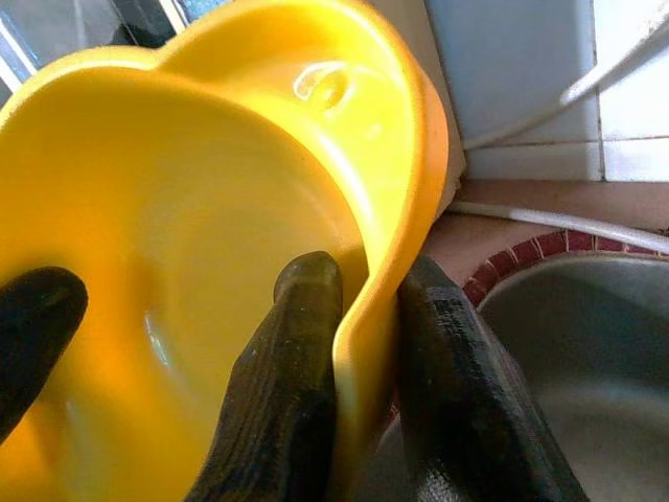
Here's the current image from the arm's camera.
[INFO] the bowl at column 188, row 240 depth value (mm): 127
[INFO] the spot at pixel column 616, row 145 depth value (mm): 316
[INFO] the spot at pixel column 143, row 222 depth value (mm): 126
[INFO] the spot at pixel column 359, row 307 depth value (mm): 62
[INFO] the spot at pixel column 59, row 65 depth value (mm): 79
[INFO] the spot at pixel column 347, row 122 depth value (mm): 77
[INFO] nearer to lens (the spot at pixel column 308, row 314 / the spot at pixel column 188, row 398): spot at pixel column 308, row 314
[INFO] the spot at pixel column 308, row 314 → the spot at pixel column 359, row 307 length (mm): 10
